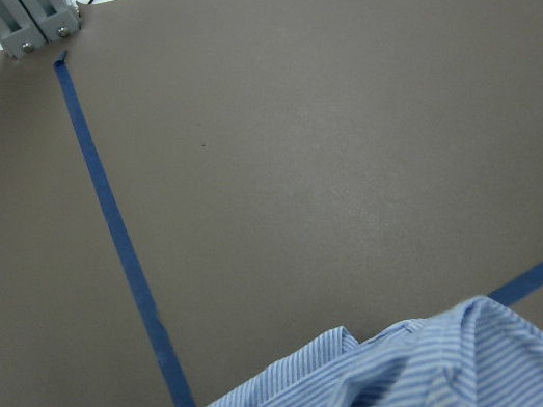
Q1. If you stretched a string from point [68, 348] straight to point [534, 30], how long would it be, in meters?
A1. roughly 0.369 m

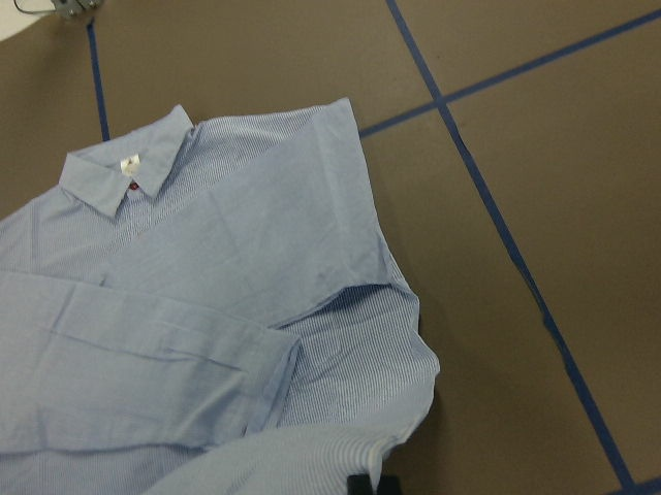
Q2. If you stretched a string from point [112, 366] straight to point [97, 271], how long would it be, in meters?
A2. roughly 0.112 m

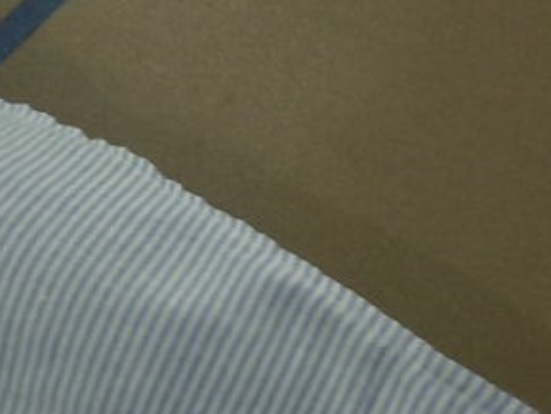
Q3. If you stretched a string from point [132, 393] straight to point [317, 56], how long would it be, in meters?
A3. roughly 0.089 m

